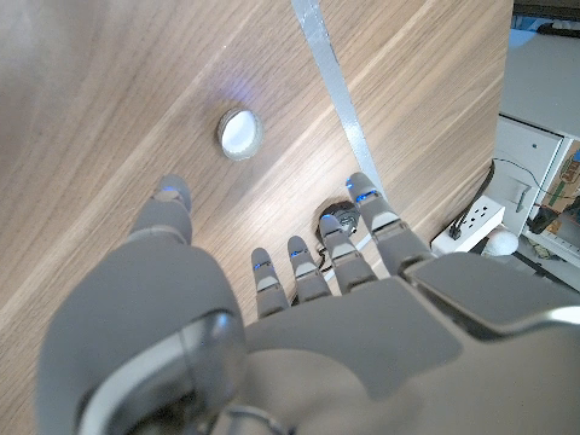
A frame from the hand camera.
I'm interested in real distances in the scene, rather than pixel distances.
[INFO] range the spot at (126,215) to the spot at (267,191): 0.139 meters
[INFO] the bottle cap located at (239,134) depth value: 0.227 meters
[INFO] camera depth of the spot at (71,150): 0.174 meters
